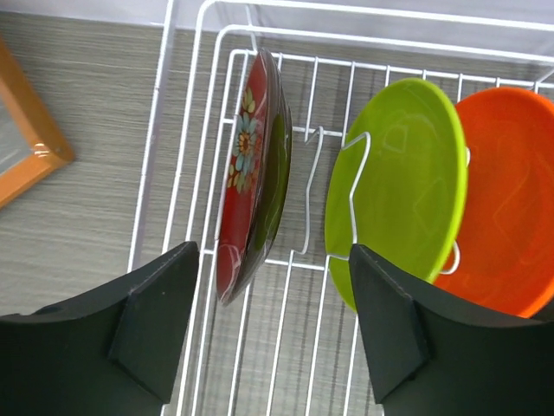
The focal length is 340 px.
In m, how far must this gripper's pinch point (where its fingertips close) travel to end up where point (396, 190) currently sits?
0.093

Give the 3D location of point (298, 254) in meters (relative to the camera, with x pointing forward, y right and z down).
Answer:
(0.296, 0.017, 0.041)

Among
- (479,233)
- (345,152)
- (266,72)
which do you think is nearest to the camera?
(266,72)

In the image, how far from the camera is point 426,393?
2.80 inches

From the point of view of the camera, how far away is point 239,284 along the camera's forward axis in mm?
163

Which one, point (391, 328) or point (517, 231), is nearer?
point (391, 328)

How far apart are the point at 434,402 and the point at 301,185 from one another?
0.780 feet

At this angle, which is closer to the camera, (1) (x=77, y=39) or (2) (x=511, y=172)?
(2) (x=511, y=172)

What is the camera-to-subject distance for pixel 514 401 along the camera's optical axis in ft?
0.155

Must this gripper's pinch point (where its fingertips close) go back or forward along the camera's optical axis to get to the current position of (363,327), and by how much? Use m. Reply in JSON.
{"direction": "back", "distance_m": 0.031}

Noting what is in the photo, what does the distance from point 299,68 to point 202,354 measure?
267 mm

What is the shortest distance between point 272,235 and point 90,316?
10.8 centimetres

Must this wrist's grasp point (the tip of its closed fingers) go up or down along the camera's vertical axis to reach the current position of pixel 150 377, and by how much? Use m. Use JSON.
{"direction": "down", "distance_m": 0.028}

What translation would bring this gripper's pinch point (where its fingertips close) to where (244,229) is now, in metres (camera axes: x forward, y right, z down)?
(0.003, -0.012, -0.008)

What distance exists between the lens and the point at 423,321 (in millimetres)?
70

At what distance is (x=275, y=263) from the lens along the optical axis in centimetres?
29.6

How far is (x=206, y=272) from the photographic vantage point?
0.299m

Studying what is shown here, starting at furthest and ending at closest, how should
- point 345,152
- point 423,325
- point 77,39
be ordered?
point 77,39, point 345,152, point 423,325

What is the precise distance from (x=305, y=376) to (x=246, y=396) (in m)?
0.054

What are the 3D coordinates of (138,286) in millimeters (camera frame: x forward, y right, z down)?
(91, -38, 21)

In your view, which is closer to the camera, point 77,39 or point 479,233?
point 479,233

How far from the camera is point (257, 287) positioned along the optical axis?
29.6 centimetres

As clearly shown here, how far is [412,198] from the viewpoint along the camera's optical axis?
0.187m

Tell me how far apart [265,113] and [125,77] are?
8.88 inches

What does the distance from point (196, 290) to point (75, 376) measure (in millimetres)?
243

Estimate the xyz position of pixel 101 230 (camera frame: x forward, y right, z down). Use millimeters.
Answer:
(306, -160, 20)

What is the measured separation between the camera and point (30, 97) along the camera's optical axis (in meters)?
0.295
